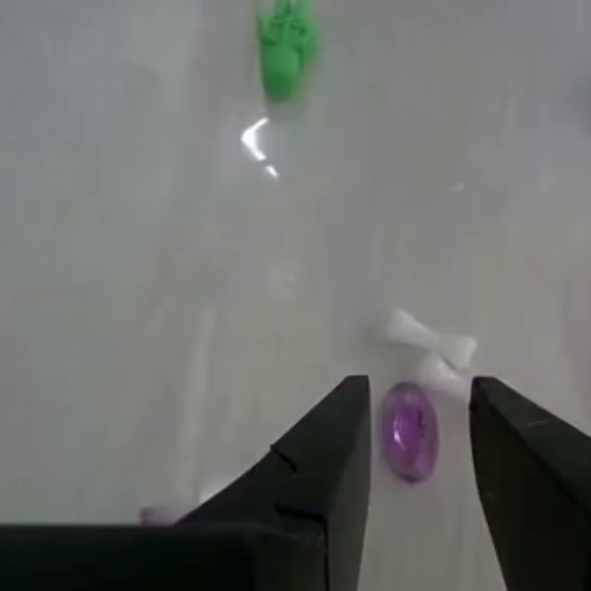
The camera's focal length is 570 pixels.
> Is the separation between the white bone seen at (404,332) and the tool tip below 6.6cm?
yes
